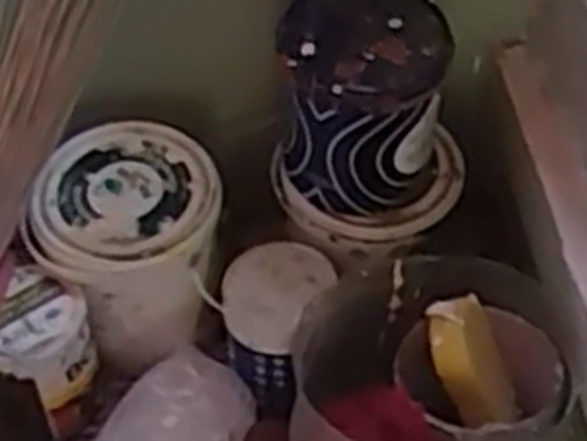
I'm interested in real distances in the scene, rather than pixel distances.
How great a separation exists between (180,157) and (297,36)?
0.702ft

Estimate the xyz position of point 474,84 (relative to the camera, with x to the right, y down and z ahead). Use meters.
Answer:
(0.193, -0.144, 1.210)

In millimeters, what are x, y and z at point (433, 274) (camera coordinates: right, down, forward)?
(126, 47, 1034)

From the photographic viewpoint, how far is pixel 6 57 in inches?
40.50

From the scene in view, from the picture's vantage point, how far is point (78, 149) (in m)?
1.14

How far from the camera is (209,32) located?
127.1cm

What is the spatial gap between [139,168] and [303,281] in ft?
0.63

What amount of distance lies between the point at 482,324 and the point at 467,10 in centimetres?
33.2

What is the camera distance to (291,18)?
970mm

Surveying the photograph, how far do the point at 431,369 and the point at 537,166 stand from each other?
0.23 metres

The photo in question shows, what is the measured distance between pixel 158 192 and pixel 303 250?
0.15 meters

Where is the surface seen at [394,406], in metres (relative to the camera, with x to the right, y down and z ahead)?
(0.083, 0.151, 0.958)

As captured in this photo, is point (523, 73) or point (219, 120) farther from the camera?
point (219, 120)

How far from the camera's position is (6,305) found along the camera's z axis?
1.07 meters

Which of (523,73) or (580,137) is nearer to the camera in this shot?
(580,137)

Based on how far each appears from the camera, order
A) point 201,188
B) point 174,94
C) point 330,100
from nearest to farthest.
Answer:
1. point 330,100
2. point 201,188
3. point 174,94

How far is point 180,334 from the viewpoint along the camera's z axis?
117.2 cm

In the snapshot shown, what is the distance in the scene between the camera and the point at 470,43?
3.862 feet

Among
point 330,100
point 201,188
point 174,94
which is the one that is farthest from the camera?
point 174,94

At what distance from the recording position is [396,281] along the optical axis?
1049 millimetres

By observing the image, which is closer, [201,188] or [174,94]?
[201,188]

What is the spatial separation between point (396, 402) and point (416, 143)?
0.725ft

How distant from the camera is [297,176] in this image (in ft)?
3.53
